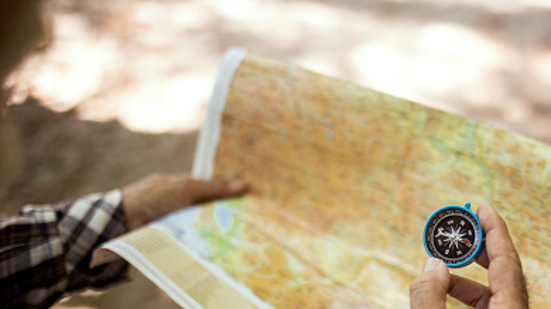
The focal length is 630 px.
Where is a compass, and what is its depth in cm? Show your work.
Pixel: (454, 236)
Opposite edges: (438, 209), (469, 263)
Span in the image = √((469 − 438)² + (263 − 209)²) = 62 px
Physical span ≈ 4.4 cm
Depth = focal length × physical span / span in the image = 630 × 4.4 / 62 = 44.7 cm
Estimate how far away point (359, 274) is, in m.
0.53
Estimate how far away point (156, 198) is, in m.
0.57
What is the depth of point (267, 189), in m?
0.58
